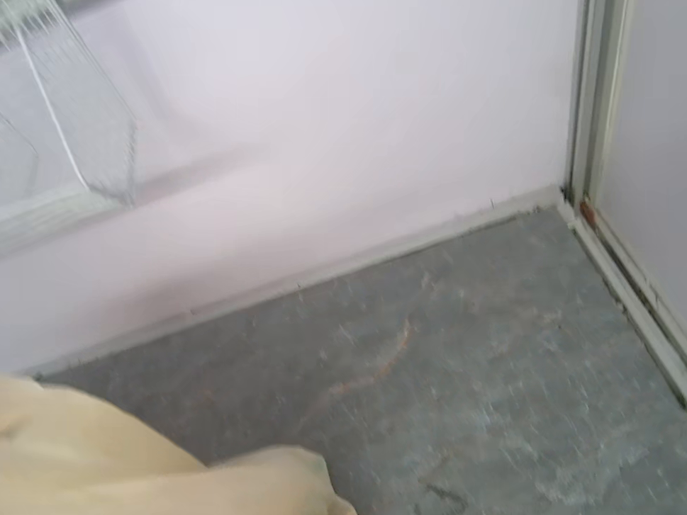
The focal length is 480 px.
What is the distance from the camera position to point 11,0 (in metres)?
0.39

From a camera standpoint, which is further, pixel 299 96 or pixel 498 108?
pixel 498 108

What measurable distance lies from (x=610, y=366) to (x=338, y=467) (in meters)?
0.28

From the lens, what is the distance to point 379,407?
1.624ft

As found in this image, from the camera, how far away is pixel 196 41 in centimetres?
46.5

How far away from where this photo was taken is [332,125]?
1.767ft

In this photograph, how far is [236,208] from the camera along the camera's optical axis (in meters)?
0.59

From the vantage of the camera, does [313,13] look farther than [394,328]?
No

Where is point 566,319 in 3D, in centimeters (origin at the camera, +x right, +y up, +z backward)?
(23.7, -6.3, -49.7)

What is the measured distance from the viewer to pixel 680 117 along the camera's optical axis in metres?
0.41

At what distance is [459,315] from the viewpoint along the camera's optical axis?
1.761 feet

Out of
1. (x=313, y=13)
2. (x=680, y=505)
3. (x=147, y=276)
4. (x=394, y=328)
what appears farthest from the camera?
(x=147, y=276)

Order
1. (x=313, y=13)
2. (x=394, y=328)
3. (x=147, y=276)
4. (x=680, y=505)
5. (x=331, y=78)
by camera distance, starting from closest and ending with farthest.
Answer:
1. (x=680, y=505)
2. (x=313, y=13)
3. (x=331, y=78)
4. (x=394, y=328)
5. (x=147, y=276)

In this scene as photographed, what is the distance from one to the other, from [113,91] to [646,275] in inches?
22.60

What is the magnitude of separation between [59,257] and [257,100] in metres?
0.32

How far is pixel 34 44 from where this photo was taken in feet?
1.43

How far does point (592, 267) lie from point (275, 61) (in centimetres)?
39.3

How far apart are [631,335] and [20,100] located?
625 millimetres

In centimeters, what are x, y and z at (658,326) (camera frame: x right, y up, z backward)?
(31.8, -6.7, -46.7)

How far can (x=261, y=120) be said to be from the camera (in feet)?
1.72

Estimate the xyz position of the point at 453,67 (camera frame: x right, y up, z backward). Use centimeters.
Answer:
(11.6, 18.3, -51.5)

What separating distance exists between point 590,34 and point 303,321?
420 millimetres

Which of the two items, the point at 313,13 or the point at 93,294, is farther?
the point at 93,294
